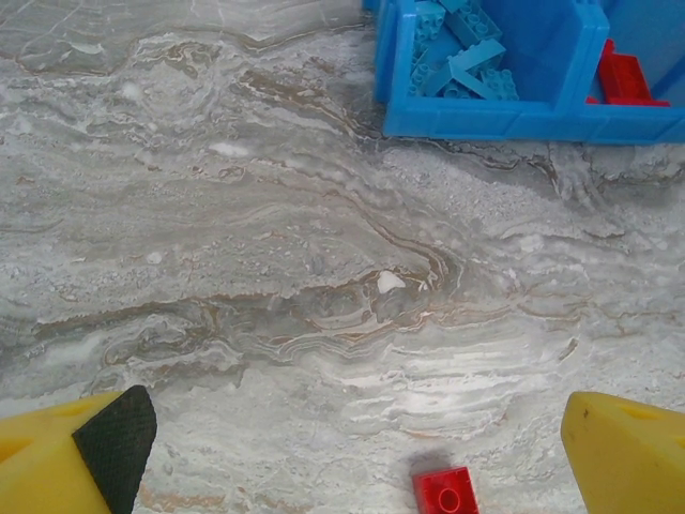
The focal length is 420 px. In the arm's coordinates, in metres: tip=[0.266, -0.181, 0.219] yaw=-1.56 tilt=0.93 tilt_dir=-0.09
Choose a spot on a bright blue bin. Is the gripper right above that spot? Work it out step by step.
Bright blue bin: pixel (554, 38)
Where the gripper would land: (314, 453)
Offset right in the image ≈ 0.185 m
Offset up in the image ≈ 0.312 m
Image right, in the arm's axes = (cos(yaw), sin(yaw)) = (cos(-1.56), sin(-1.56)) = (0.011, -1.000)
Image up, in the arm's axes = (-sin(yaw), cos(yaw)) = (1.000, 0.011)
Move = offset right × image right + offset up × image up = 0.185 × (0.011, -1.000) + 0.312 × (1.000, 0.011) = (0.314, -0.182) m
New position = tip + move = (0.266, -0.181) + (0.314, -0.182) = (0.580, -0.363) m
Distance to move = √(0.314² + (-0.182)²) = 0.363 m
Lined up (within 0.02 m)? 0.363 ≥ 0.02, so no
